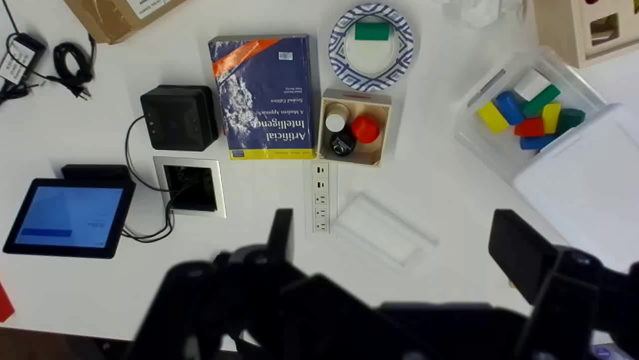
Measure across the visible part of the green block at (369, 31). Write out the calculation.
Actual size ≈ 6.3 cm
Opposite edges: (355, 31), (391, 31)
Size in pixels = 391 − 355 = 36 px
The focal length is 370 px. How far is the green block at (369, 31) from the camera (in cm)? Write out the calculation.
Depth = focal length × actual size ÷ size in pixels = 370 × 6.3 ÷ 36 = 64.8 cm
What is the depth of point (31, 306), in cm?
119.6
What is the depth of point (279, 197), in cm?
86.8
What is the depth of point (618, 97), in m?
0.669
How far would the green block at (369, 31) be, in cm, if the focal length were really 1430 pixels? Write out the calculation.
Depth = focal length × actual size ÷ size in pixels = 1430 × 6.3 ÷ 36 = 250.2 cm
